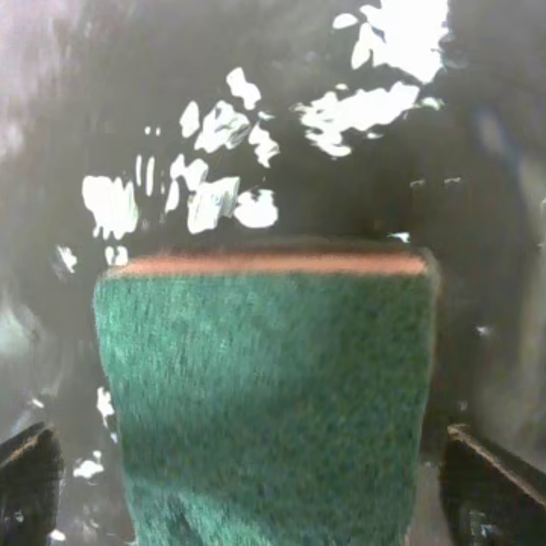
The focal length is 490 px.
**teleop check: sideways distance from claw to the green sponge @ x=269, y=348? (Unit: cm) Number only. Positive means left.**
-0.3

**In the gripper's own frame, where vertically is the green sponge @ x=269, y=348 compared with the gripper's line of pointing? (Unit: cm) Number only. Count down as positive.**
-2.8

**Could you estimate how far the green sponge @ x=269, y=348 is from the camera? (Unit: cm) Number only.**
7.6

